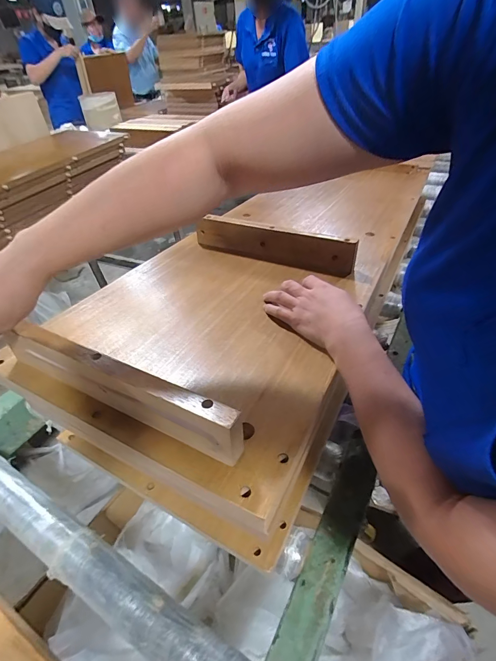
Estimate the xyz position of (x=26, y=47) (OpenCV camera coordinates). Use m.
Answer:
(-1.343, -1.722, 2.044)

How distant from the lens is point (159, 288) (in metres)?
0.546

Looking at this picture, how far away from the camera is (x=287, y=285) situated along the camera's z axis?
0.477 m

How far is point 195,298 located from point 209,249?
172mm

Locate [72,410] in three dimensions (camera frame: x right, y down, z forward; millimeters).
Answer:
(-182, 83, 349)

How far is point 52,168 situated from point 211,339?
107.3 centimetres

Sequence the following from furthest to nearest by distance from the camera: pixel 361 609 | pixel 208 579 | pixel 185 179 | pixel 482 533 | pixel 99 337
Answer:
pixel 208 579 → pixel 361 609 → pixel 99 337 → pixel 185 179 → pixel 482 533

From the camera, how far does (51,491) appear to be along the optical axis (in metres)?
1.303

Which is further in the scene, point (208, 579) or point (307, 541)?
point (208, 579)

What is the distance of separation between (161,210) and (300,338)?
22.6cm

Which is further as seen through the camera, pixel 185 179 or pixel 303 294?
pixel 303 294

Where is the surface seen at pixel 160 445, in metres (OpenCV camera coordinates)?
(-0.082, 0.108, 0.316)

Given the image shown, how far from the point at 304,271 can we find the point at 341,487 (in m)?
0.347

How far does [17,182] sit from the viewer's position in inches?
41.41

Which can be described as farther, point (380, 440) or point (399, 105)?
point (380, 440)

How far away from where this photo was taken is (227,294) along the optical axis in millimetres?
525

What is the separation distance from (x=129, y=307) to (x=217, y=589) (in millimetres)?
698

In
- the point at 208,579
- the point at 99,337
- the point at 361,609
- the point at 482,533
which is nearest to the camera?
the point at 482,533

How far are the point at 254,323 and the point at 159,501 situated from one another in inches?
11.36

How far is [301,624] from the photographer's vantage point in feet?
1.304

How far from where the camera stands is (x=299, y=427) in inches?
12.96

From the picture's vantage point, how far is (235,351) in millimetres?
420

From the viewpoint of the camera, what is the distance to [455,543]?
0.748 feet
